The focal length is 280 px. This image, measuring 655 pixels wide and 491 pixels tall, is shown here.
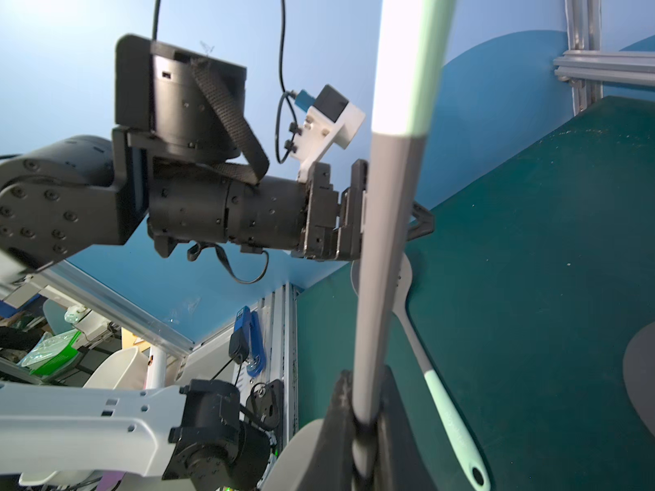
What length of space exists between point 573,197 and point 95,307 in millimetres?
887

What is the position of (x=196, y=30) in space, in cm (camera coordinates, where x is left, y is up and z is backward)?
(18.6, 28.8, -39.7)

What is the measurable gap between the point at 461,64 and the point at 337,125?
0.349 meters

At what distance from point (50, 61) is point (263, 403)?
1.822 ft

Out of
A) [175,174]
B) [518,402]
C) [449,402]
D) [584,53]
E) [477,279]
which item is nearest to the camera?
[175,174]

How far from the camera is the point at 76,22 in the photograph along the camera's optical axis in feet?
1.282

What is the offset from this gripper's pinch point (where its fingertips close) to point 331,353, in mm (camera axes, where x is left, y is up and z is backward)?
(5, -117, -364)

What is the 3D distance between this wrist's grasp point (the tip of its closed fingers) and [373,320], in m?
0.048

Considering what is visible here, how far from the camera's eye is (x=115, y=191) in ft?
0.543

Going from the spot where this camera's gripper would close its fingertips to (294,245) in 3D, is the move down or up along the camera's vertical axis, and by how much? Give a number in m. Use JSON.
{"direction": "up", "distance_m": 0.047}

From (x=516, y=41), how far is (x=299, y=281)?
60.5cm

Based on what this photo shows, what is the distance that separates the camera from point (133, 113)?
0.164 m

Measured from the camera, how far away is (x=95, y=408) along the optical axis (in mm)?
283

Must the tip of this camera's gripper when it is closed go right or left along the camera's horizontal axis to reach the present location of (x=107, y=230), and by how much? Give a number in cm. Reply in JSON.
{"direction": "left", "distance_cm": 14.2}

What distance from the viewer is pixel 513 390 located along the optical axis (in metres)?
0.285

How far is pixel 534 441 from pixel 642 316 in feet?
0.537

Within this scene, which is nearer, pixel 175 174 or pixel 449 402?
pixel 175 174

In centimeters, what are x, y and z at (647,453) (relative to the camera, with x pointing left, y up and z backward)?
(-26.1, -15.9, -20.8)

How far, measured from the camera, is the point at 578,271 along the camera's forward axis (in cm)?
31.5

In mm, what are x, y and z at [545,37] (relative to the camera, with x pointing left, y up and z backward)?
(-380, 337, -423)

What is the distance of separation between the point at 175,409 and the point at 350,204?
11.51 inches

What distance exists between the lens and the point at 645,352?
9.38 inches

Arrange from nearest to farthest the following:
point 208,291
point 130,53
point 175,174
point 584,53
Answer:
point 130,53
point 175,174
point 584,53
point 208,291

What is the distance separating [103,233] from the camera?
0.571 feet

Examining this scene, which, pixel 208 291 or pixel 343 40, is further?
pixel 208 291

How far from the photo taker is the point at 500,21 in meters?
0.407

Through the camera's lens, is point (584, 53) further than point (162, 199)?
Yes
